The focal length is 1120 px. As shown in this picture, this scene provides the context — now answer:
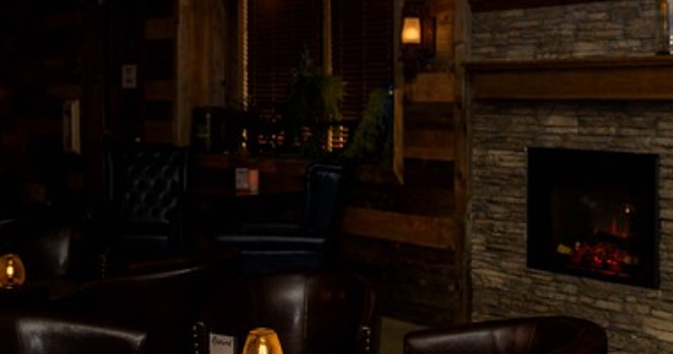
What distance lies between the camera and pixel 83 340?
13.1 ft

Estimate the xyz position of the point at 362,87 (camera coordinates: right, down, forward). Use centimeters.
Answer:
(19, -63, 793)

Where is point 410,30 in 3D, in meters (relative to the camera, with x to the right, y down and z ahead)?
(0.44, -0.87, 6.69)

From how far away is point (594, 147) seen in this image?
5.80 metres

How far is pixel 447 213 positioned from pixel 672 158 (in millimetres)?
1659

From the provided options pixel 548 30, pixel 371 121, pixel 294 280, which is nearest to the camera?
pixel 294 280

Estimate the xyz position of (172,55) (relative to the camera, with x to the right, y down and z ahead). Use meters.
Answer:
(-1.30, -0.97, 9.14)

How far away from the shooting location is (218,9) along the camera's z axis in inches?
360

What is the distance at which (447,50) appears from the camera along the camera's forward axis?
662 cm

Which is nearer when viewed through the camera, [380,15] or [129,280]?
[129,280]

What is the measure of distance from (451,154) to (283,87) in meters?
2.39

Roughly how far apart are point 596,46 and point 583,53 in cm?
9

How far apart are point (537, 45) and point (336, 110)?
2.17 meters

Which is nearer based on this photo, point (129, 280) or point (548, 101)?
point (129, 280)

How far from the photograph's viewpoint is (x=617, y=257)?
5767 millimetres

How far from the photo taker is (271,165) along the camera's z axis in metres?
8.08

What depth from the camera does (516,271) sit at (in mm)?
6316

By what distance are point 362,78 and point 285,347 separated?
361 centimetres

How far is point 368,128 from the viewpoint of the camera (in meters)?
7.33

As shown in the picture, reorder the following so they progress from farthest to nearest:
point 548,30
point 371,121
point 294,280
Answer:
point 371,121, point 548,30, point 294,280

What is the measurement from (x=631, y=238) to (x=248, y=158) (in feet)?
11.4

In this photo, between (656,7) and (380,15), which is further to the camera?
(380,15)

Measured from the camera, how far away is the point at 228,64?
30.2ft
